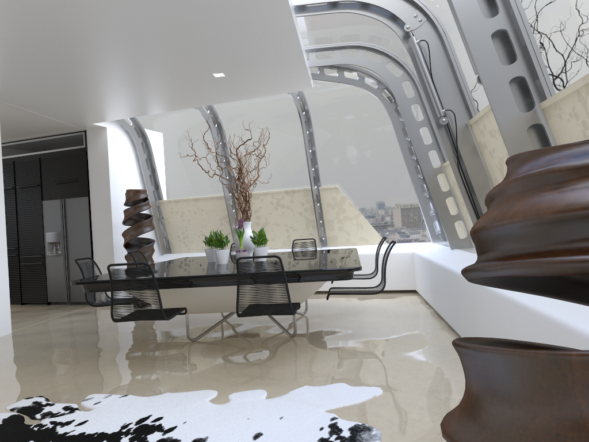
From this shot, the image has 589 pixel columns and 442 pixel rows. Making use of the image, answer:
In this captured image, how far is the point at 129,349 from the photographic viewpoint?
5016 millimetres

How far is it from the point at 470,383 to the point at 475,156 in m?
3.81

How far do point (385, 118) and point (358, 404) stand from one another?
540 cm

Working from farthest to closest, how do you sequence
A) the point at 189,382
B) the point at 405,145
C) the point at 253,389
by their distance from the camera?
the point at 405,145 > the point at 189,382 > the point at 253,389

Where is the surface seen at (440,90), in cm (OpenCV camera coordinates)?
(127, -114, 445)

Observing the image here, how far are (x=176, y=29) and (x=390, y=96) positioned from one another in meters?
3.87

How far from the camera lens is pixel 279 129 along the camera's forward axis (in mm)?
8310

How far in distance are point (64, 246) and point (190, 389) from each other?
19.6 ft

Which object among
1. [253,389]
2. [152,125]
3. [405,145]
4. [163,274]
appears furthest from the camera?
[152,125]

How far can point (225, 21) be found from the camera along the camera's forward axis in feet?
14.3

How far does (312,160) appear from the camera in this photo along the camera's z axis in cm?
821

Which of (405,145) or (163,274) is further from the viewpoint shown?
(405,145)

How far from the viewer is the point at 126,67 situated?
5401 mm

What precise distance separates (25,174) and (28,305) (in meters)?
2.30

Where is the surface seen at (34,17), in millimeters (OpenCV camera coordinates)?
(-2073, -1623, 4071)

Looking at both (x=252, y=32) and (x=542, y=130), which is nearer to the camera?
(x=542, y=130)

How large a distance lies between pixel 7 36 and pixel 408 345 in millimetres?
4417

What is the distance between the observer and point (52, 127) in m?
8.10

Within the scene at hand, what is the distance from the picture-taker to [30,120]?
24.7 ft

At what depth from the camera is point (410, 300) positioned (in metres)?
6.96

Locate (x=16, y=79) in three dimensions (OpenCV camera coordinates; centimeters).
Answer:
(-305, -155, 560)

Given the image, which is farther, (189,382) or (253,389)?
(189,382)

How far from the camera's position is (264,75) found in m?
6.01
